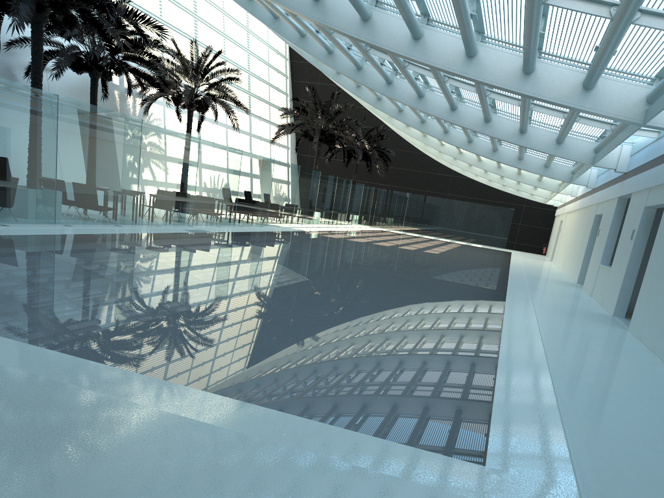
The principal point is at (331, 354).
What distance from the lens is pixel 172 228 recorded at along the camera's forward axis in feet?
52.0

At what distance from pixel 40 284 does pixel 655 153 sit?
37.5 feet

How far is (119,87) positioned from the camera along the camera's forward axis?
75.7 feet

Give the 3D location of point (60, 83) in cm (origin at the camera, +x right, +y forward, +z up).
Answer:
(-965, 2010, 963)

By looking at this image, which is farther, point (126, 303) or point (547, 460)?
point (126, 303)

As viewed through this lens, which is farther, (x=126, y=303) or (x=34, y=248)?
(x=34, y=248)

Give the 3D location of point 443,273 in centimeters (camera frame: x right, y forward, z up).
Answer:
(308, 1555, 221)

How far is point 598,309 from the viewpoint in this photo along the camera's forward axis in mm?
12664

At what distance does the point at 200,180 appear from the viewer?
57.6ft

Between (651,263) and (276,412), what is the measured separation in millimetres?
8475

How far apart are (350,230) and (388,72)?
14786 mm

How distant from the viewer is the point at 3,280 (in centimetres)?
663

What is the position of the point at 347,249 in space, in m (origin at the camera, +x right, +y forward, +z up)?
(0.51, 18.33, 3.38)

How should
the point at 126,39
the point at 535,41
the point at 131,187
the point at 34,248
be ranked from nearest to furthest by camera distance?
1. the point at 535,41
2. the point at 34,248
3. the point at 126,39
4. the point at 131,187

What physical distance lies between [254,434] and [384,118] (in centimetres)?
2673

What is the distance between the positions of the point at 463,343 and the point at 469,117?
33.2 feet

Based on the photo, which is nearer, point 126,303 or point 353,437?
point 353,437

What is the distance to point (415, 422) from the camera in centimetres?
423

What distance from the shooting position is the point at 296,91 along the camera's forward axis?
40.9m

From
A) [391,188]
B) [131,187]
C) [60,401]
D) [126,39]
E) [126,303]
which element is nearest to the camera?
[60,401]

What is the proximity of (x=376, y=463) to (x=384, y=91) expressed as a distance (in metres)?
14.5

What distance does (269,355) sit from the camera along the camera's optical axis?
5.35 meters

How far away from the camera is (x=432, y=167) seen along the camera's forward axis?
39.2 m
